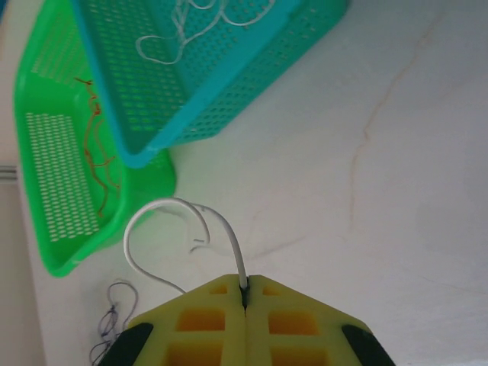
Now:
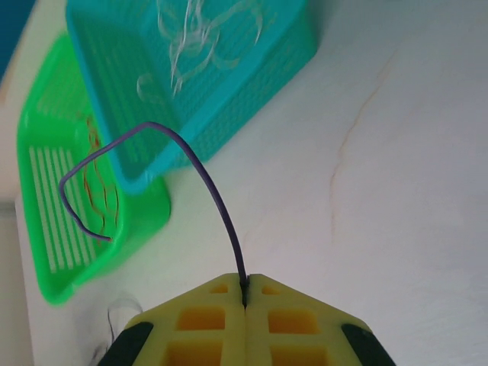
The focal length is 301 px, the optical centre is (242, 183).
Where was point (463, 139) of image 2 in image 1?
out of view
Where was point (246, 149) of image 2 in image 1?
[259, 122]
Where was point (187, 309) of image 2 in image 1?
on the gripper
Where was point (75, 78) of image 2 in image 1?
[73, 37]
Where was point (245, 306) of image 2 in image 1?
on the gripper
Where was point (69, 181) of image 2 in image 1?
[70, 149]
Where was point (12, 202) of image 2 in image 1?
[13, 167]
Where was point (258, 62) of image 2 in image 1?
[282, 21]
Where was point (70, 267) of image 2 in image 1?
[72, 236]
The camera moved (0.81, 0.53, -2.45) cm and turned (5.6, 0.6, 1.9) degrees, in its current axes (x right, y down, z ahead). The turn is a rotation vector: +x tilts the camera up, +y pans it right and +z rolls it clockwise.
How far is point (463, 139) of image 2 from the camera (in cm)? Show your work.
Match in image 1: out of view, so can't triangulate
Depth ~ 22.3 cm
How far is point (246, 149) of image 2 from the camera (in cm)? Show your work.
Match in image 1: (259, 122)
Lens distortion: small
Without the rotation = (259, 122) rotated by (-5.6, -0.6, -1.9) degrees = (254, 152)
Parallax in x = 254 - 246 = 8 px, too small to triangulate
Depth ~ 34.7 cm
